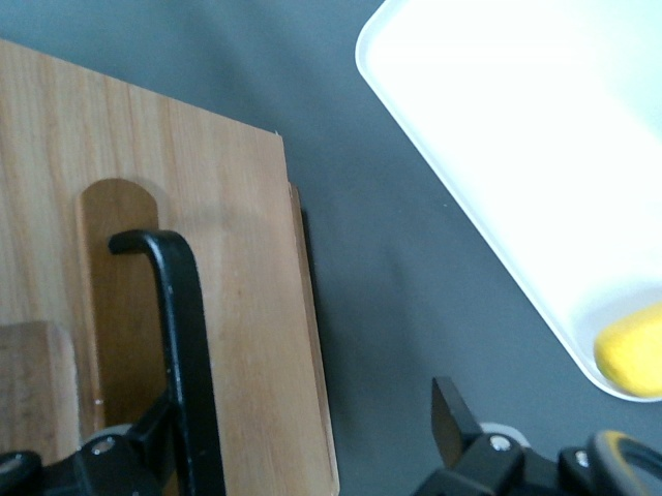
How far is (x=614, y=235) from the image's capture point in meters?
0.28

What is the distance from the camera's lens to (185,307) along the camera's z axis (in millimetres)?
125

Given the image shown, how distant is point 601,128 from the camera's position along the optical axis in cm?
28.6

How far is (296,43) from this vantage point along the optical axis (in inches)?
17.00

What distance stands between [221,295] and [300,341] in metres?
0.06

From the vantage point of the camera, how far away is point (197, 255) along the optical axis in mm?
188

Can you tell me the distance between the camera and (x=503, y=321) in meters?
0.33

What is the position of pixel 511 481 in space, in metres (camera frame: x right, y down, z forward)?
(0.037, 0.049, 0.084)

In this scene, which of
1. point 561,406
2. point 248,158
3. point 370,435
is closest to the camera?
point 248,158

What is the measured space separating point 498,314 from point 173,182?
27.1 centimetres

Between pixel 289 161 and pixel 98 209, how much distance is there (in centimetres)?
30.8

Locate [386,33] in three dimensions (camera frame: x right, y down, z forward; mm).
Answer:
(48, -203, 373)

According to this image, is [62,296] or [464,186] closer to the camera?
[62,296]

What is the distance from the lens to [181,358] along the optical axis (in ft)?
0.39

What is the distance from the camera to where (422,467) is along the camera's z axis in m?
0.37

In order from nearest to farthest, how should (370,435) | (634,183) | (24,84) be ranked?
(24,84) < (634,183) < (370,435)

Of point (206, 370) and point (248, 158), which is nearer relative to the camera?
point (206, 370)

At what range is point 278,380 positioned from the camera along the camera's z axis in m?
0.21

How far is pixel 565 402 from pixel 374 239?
208 mm

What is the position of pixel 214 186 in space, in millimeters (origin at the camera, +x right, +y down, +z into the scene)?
(-62, -32, 205)

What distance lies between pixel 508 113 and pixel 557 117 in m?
0.04

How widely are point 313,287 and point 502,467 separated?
13.97 inches

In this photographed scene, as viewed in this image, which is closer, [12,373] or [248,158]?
[12,373]
